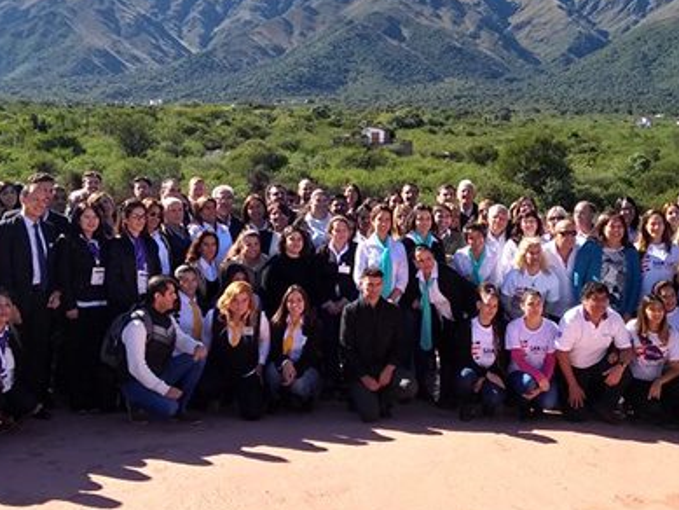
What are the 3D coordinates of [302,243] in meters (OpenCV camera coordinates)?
(-0.30, -0.09, 7.71)

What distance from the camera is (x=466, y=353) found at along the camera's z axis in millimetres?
7509

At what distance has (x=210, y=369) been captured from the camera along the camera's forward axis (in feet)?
23.5

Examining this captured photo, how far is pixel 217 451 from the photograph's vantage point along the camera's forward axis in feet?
20.6

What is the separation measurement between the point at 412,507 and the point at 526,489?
2.53 ft

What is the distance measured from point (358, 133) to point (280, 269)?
39.6 meters

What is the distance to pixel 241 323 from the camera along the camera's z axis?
7.08 meters

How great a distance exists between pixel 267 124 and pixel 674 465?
148 feet

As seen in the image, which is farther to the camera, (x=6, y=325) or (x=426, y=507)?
(x=6, y=325)

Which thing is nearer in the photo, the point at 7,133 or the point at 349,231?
the point at 349,231

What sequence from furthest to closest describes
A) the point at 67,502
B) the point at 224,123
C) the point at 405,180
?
the point at 224,123 > the point at 405,180 > the point at 67,502

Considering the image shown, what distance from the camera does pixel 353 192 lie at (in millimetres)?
10414

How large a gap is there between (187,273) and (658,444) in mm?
3632

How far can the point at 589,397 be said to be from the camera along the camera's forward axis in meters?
7.25

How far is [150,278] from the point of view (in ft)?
23.6

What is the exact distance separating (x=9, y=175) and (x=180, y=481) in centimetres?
2366

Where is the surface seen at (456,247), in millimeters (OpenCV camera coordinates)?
(1075, -73, 8657)

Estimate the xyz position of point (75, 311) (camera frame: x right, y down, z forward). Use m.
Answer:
(-1.98, 0.43, 7.13)

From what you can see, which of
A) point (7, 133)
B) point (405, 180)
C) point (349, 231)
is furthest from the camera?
point (7, 133)

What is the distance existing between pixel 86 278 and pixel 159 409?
1152 mm

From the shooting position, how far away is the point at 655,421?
718 cm

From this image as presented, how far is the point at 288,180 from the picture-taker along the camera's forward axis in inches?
1103

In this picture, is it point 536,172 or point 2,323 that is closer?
point 2,323
